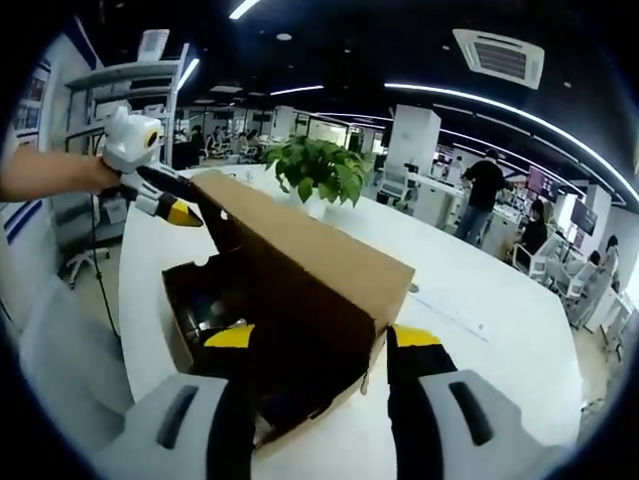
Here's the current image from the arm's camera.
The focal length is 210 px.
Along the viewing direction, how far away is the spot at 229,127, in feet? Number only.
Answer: 18.6
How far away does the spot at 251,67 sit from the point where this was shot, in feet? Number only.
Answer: 11.4
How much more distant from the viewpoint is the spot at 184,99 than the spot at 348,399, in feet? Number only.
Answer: 14.2
